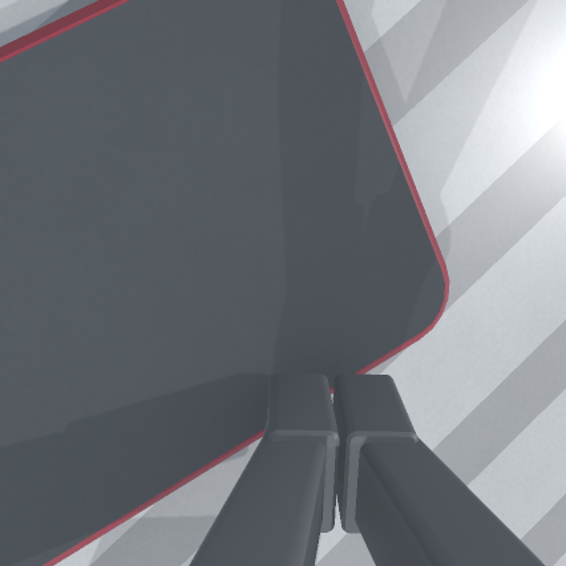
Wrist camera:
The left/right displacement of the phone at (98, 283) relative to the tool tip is 3.5 centimetres to the left.
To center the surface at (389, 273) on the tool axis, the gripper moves 1.1 centimetres to the right and 2.2 centimetres up.
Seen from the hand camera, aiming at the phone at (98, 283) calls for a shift up.
